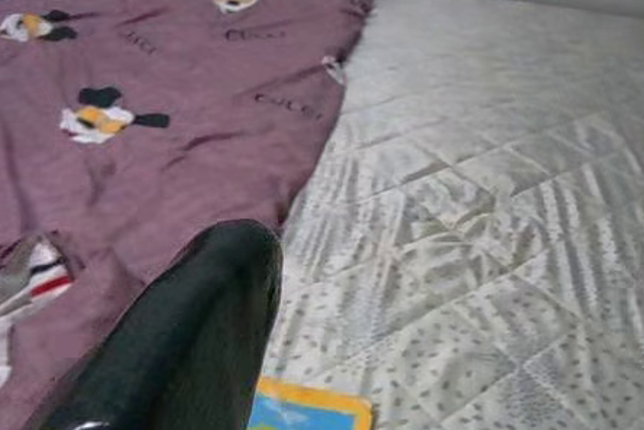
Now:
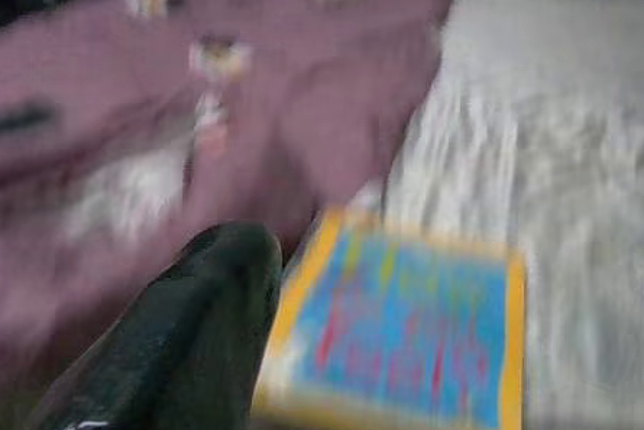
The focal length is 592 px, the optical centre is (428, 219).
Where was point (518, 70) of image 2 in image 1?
[419, 125]
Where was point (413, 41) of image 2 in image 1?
[310, 92]
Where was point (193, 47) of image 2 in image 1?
[68, 108]
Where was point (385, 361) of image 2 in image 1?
out of view
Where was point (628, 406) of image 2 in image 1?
out of view
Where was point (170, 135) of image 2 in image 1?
[0, 297]
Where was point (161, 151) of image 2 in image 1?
out of view
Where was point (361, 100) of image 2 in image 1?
[235, 196]
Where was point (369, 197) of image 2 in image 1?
hidden
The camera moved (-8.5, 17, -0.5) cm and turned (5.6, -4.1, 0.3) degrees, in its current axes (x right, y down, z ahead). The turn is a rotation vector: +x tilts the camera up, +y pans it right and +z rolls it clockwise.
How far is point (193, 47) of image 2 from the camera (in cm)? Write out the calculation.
Same point in image 1: (68, 108)
Lens distortion: small
With the camera's turn undone = (68, 108) rotated by (-5.6, 4.1, -0.3) degrees = (127, 172)
Parallax in y = 172 - 47 = 125 px
Pixels from centre = 172 - 219 = -47 px
Depth = (focal length * move down - pixels from centre * move ahead) / parallax = (592 * 17 - (-47) * (-0.5)) / 125 = (10064 - 23.5) / 125 = 10040.5 / 125 = 80.3 cm
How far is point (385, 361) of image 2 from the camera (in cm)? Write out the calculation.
Same point in image 1: out of view, so can't triangulate
Depth by eye: about 35.3 cm
